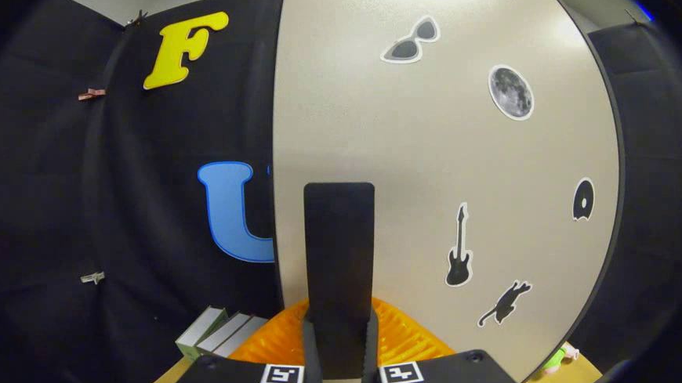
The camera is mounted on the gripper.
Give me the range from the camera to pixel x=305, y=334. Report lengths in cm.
around 9.8 cm
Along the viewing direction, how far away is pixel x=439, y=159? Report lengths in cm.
around 14.2 cm
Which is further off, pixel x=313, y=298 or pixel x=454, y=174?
pixel x=454, y=174
